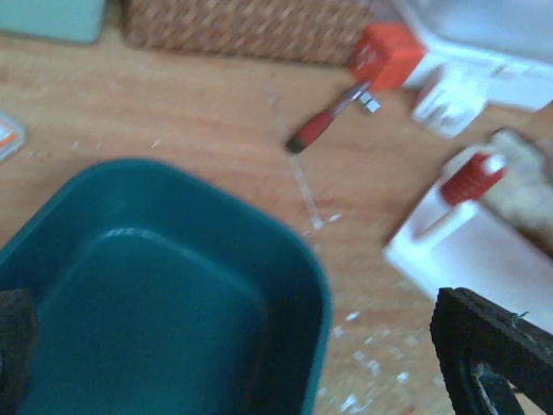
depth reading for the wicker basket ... 39.5 cm
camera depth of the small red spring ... 35.0 cm
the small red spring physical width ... 2.7 cm
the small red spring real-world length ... 6.0 cm
